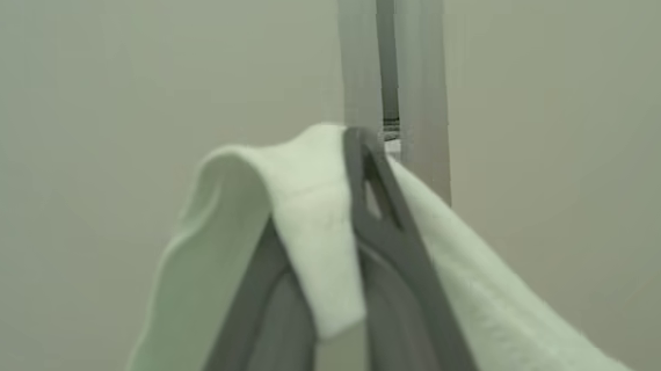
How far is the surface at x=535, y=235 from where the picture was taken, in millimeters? about 478 mm
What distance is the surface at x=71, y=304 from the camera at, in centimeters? about 39.8 cm
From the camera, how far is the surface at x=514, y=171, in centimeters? about 46.3 cm
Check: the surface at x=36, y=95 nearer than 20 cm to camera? no
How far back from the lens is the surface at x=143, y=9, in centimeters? about 37.6 cm
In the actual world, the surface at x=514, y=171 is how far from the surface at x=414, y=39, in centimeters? about 13.7 cm
